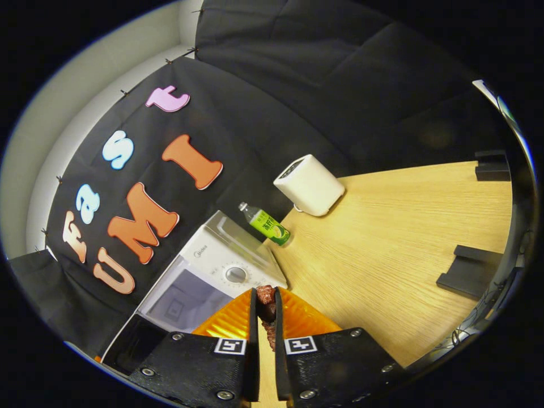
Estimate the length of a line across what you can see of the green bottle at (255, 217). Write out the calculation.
Actual size ≈ 19.3 cm
Edges: (239, 204), (287, 241)
Size in the image = √((287 - 239)² + (241 - 204)²) = 61 px
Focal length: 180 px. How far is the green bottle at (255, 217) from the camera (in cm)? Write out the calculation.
Distance from the camera = focal length × actual size / size in the image = 180 × 19.3 / 61 = 57.0 cm
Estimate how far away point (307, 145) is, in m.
0.821
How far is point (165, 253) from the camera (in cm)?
76.8
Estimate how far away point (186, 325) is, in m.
0.443
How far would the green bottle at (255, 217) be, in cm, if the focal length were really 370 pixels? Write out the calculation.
Distance from the camera = focal length × actual size / size in the image = 370 × 19.3 / 61 = 117.1 cm
